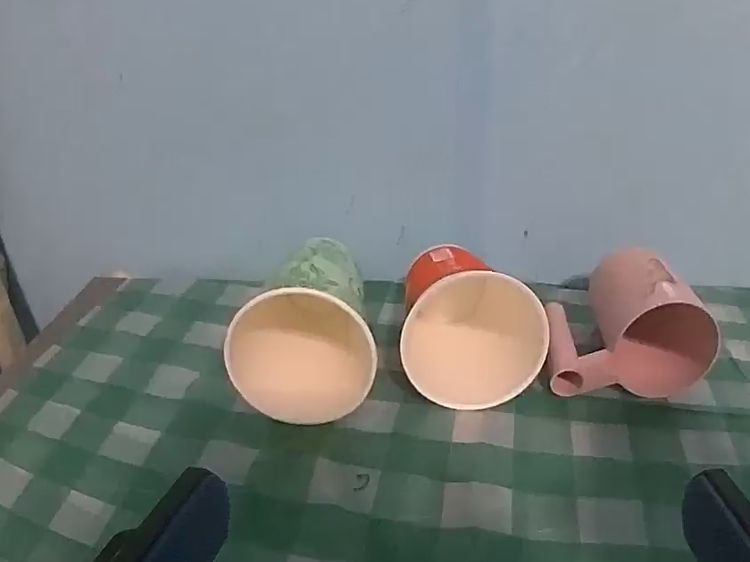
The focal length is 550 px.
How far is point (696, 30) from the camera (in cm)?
35.7
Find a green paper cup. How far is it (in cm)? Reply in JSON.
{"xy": [300, 348], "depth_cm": 32.5}
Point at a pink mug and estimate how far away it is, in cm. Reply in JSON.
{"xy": [657, 327], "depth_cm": 37.3}
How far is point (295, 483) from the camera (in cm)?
27.2
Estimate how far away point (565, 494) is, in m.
0.276
